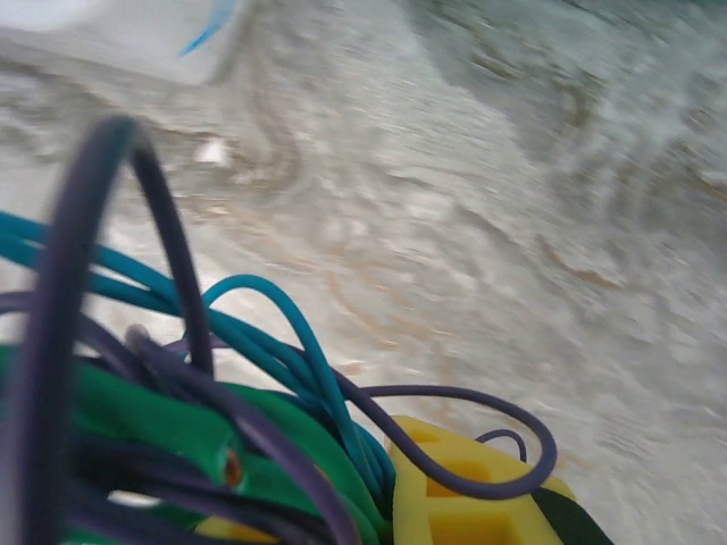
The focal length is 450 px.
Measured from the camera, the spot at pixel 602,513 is 17.6 centimeters away.
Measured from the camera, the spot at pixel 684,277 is 18.5 centimeters away.
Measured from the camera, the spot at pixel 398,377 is 20.8 centimeters away.
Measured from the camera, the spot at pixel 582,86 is 21.2 centimeters away.
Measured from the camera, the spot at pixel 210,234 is 25.1 centimeters away.
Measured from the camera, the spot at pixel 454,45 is 23.4 centimeters away.
